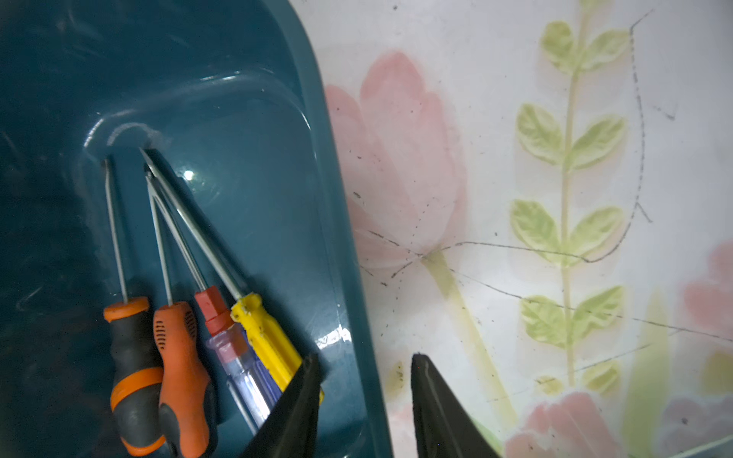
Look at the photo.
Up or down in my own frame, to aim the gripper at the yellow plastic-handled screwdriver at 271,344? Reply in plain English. Move down.
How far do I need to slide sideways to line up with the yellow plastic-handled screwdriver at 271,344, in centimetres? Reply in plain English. Close to 5.1 centimeters to the left.
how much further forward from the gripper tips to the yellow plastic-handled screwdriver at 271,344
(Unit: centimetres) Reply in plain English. 3.6 centimeters forward.
